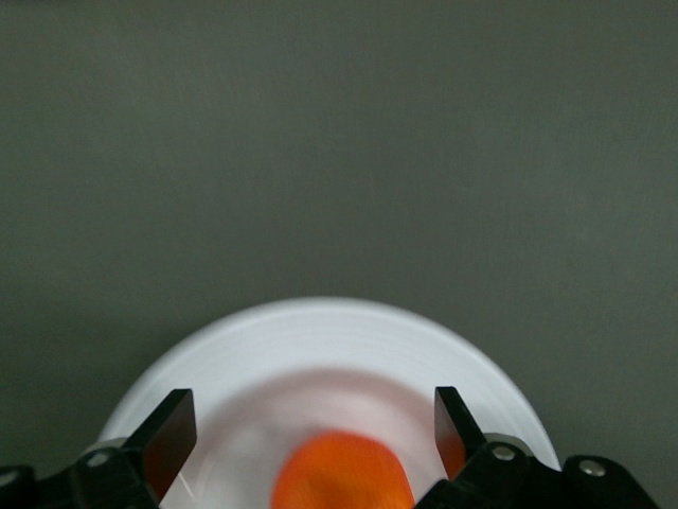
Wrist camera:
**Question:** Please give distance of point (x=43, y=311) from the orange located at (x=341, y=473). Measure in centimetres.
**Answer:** It's about 17.6 centimetres.

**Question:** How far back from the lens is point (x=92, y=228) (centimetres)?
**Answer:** 21.6 centimetres from the camera.

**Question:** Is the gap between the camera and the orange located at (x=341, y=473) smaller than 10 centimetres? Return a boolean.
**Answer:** false

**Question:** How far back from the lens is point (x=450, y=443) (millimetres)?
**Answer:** I'd say 127 millimetres.

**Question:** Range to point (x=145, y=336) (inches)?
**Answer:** Maybe 8.6 inches.

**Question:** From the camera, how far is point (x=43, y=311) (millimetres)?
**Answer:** 216 millimetres or so.

